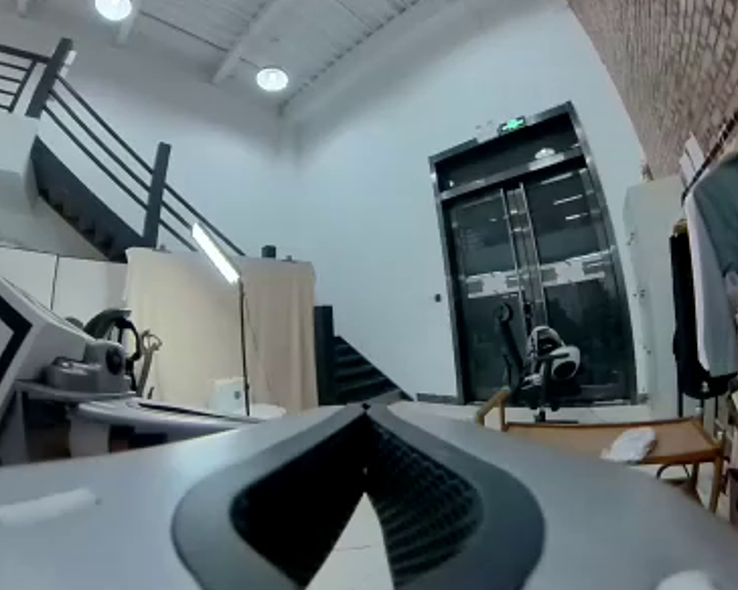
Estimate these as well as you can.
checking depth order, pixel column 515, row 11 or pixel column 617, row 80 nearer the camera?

pixel column 617, row 80

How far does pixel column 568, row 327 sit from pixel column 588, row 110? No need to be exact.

about 2.4 m

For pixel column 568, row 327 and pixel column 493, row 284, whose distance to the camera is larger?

pixel column 493, row 284

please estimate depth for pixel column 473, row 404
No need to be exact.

about 3.6 m

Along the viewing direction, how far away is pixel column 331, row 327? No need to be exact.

about 3.3 m

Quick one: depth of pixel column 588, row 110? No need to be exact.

about 2.6 m

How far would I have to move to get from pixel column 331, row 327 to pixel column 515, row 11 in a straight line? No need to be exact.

about 4.9 m

